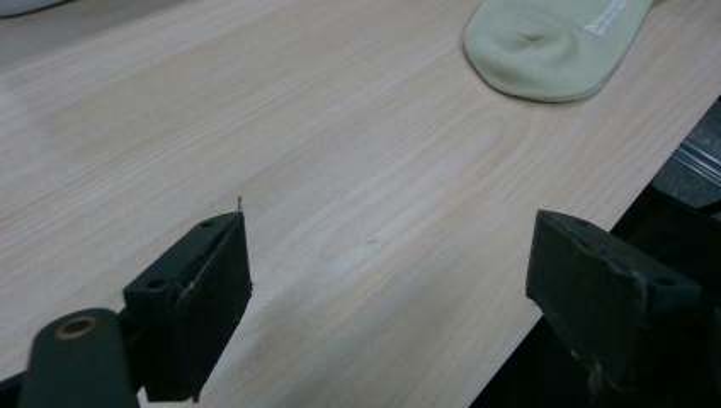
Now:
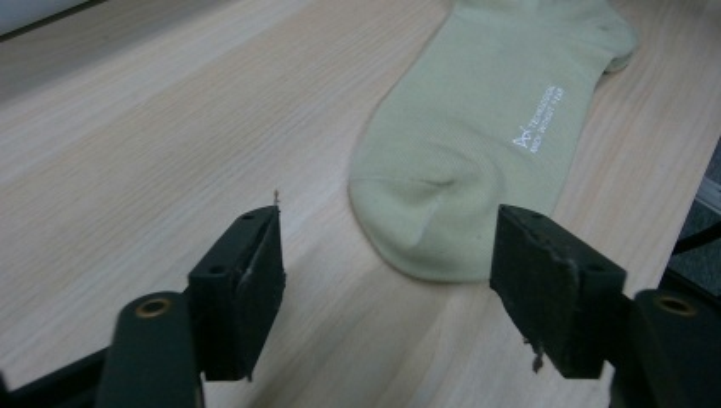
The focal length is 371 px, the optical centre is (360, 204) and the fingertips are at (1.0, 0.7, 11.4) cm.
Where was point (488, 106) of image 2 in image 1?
[565, 4]
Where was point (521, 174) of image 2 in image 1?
[589, 43]
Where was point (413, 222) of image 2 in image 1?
[512, 59]
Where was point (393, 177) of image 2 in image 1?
[498, 33]
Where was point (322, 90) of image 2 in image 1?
out of view
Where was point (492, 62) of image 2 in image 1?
out of view
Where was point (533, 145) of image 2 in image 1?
[599, 30]
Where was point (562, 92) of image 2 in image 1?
[624, 4]
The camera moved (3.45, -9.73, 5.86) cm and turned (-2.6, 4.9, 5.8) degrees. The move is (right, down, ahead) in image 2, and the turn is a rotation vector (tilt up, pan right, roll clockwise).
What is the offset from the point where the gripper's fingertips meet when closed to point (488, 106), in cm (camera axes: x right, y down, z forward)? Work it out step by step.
Match in image 1: (565, 4)
Lens distortion: small
With the camera's turn undone = (565, 4) rotated by (2.6, -4.9, -5.8) degrees = (509, -28)
Shift in y = -28 - 106 = -134 px
Pixels from centre = -28 - 204 = -232 px
Depth = (focal length · move down - pixels from centre · move ahead) / shift = (371 · (-9.73) - (-232) · 5.86) / (-134) = (-3609.83 - (-1359.52)) / (-134) = -2250.31 / (-134) = 16.8 cm
Right of the camera = (x - centre x) · depth / focal length = (488 - 360) · 16.8 / 371 = 5.8 cm
Down from the camera = (y - centre y) · depth / focal length = (106 - 204) · 16.8 / 371 = -4.4 cm
From the fingertips = (right, down, depth) - fingertips = (5.8, -4.4, 16.8) - (1.0, 0.7, 11.4) = (4.8, -5.1, 5.4) cm
Between the fingers? no
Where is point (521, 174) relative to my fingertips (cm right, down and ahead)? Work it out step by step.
Match in image 1: (589, 43)
Lens distortion: small
With the camera's turn undone = (589, 43) rotated by (2.6, -4.9, -5.8) degrees = (534, 10)
Shift in y = 10 - 174 = -164 px
Pixels from centre = 10 - 204 = -194 px
Depth = (focal length · move down - pixels from centre · move ahead) / shift = (371 · (-9.73) - (-194) · 5.86) / (-164) = (-3609.83 - (-1136.84)) / (-164) = -2472.99 / (-164) = 15.1 cm
Right of the camera = (x - centre x) · depth / focal length = (521 - 360) · 15.1 / 371 = 6.6 cm
Down from the camera = (y - centre y) · depth / focal length = (174 - 204) · 15.1 / 371 = -1.2 cm
From the fingertips = (right, down, depth) - fingertips = (6.6, -1.2, 15.1) - (1.0, 0.7, 11.4) = (5.6, -1.9, 3.7) cm
Between the fingers? no
